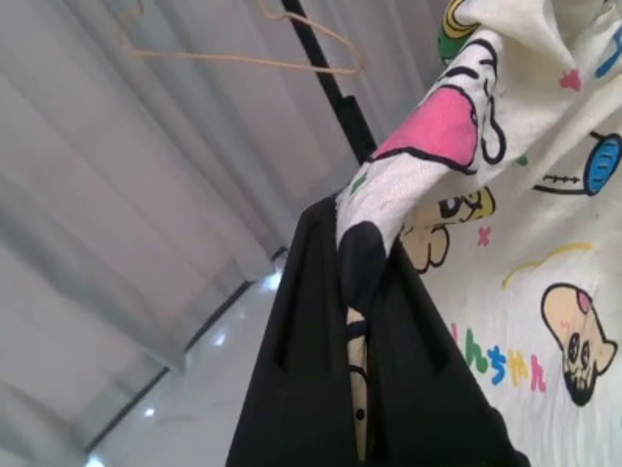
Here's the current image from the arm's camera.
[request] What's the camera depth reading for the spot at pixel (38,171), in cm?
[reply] 98.6
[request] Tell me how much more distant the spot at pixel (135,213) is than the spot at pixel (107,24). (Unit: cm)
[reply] 21.5
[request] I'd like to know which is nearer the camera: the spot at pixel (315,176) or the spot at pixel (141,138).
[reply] spot at pixel (141,138)
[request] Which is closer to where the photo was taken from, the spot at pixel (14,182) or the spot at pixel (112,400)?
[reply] spot at pixel (14,182)
